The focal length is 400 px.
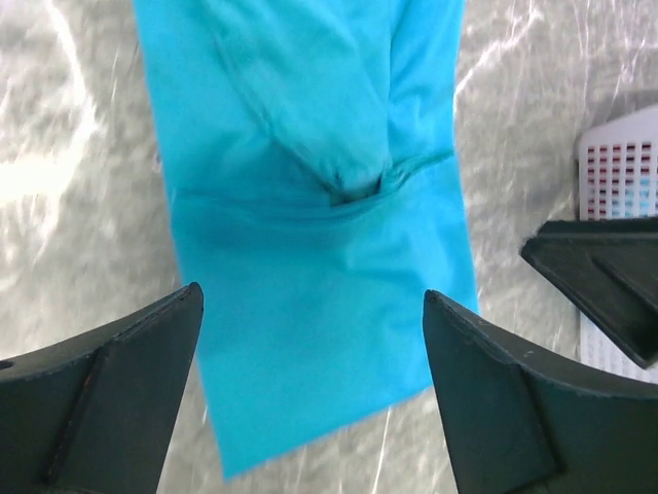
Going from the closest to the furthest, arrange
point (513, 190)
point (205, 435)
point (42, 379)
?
1. point (42, 379)
2. point (205, 435)
3. point (513, 190)

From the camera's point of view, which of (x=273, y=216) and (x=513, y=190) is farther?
(x=513, y=190)

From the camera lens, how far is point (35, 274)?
0.206 m

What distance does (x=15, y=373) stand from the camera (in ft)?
0.232

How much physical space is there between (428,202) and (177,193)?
0.593 ft

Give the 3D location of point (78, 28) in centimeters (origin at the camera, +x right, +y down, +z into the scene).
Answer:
(-12.7, -11.2, 20.2)

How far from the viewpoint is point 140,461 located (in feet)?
0.337

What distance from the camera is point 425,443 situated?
1.211ft

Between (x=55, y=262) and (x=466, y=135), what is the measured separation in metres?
0.315

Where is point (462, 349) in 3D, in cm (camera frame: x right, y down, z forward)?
(3.5, 2.6, 10.6)

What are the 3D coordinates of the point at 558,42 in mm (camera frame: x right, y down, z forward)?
(229, -205, 394)

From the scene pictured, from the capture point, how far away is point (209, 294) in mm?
244

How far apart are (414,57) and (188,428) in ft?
0.966

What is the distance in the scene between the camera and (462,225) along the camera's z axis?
340mm

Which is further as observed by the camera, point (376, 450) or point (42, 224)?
point (376, 450)

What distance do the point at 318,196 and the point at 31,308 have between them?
17.0 cm

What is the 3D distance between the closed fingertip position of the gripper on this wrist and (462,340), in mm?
60

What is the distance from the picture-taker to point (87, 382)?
0.262 feet

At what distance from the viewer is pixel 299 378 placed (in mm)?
282

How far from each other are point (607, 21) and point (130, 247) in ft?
1.711

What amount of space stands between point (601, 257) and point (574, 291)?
0.071 ft

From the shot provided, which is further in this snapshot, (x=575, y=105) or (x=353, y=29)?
(x=575, y=105)

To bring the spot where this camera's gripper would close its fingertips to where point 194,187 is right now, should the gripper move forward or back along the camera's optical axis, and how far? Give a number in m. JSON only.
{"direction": "forward", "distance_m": 0.082}

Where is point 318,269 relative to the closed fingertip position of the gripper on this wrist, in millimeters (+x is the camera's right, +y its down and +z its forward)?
(0, -5, 119)

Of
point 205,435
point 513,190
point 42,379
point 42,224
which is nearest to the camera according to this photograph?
point 42,379

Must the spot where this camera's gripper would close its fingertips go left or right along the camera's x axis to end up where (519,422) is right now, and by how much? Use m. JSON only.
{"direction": "right", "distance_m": 0.042}

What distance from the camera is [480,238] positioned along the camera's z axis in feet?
1.218
